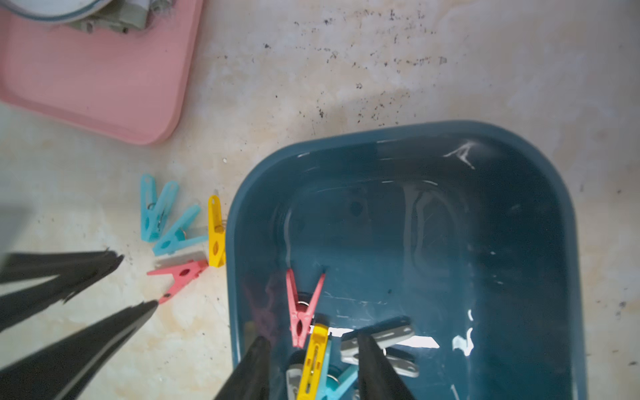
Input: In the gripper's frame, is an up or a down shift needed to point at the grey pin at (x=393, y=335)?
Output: down
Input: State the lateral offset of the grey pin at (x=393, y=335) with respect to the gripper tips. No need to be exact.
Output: 6cm to the right
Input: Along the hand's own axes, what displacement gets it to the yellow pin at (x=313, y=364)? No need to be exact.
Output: 0cm to the left, 9cm down and 4cm forward
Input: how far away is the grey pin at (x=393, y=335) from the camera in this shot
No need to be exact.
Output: 17cm
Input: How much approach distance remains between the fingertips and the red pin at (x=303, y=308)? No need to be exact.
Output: 7cm
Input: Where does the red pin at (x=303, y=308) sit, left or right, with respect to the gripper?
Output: left
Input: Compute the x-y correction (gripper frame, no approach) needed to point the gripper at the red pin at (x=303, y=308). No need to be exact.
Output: 1cm to the left and 6cm down
